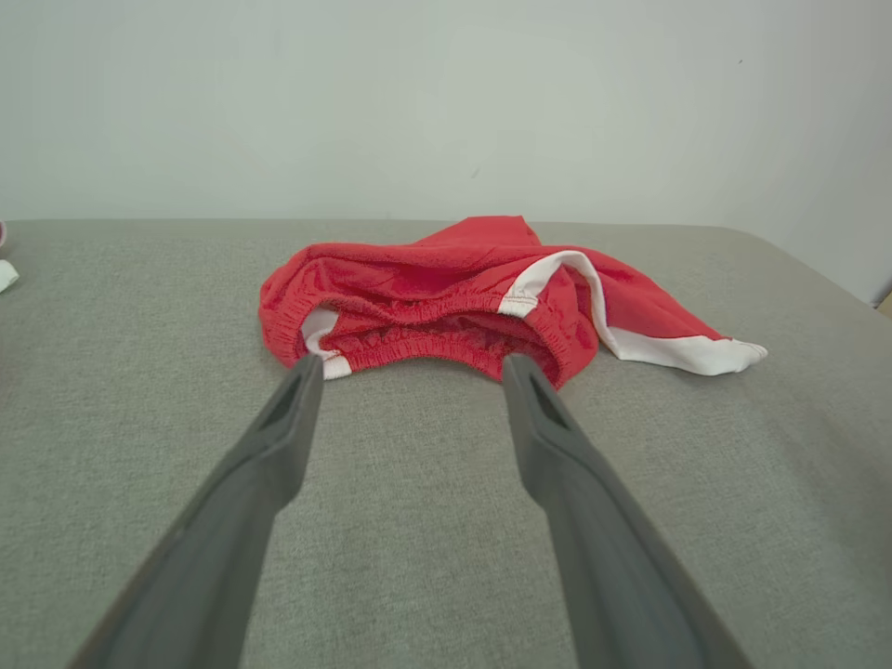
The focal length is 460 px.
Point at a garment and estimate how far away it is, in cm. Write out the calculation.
Location: (471, 295)
Opposite edges: (261, 291), (681, 307)
Size in the image = √((681 - 261)² + (307 - 291)²) = 420 px
Physical size ≈ 28.1 cm
Depth = focal length · physical size / size in the image = 460 · 28.1 / 420 = 30.8 cm
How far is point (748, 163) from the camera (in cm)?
76.2
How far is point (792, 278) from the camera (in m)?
0.525
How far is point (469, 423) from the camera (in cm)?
25.7
